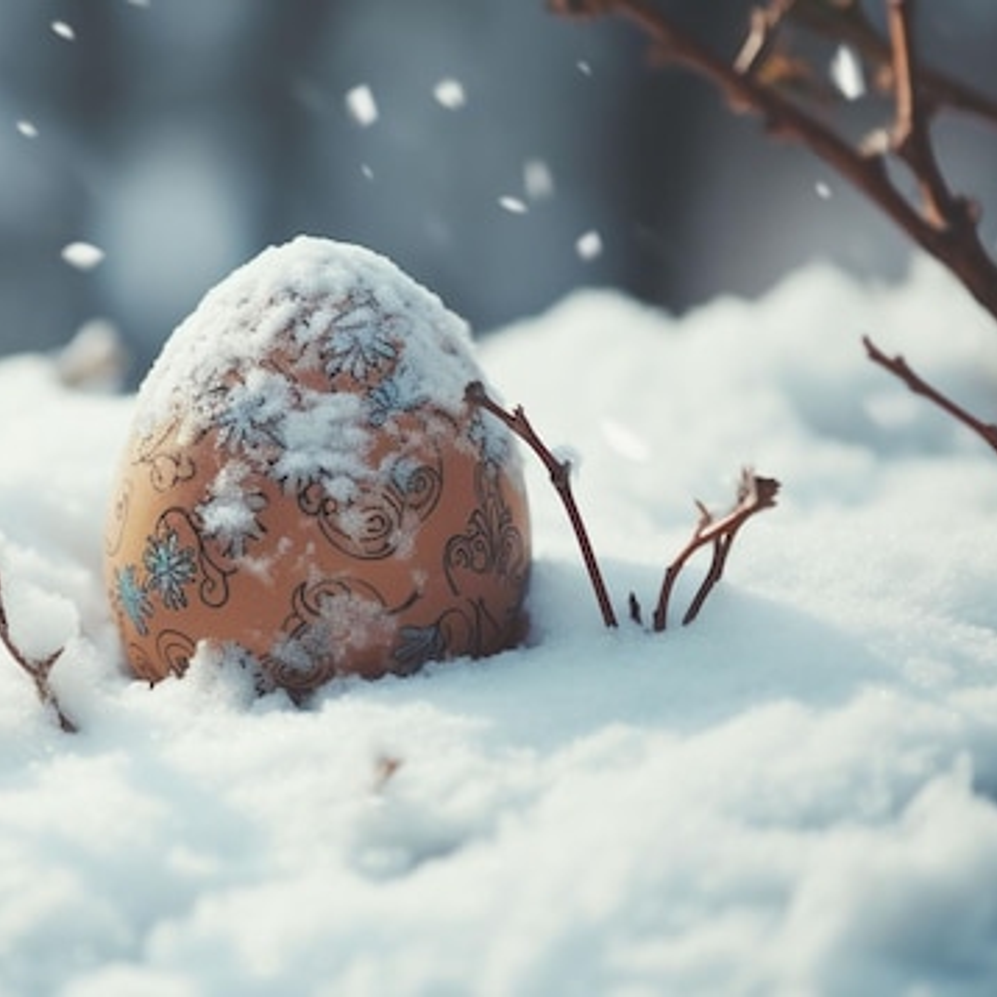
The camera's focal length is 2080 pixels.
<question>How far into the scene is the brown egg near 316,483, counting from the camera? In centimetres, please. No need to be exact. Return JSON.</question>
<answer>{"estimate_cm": 24}</answer>
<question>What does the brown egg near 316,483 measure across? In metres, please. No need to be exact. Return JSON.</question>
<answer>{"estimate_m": 0.05}</answer>
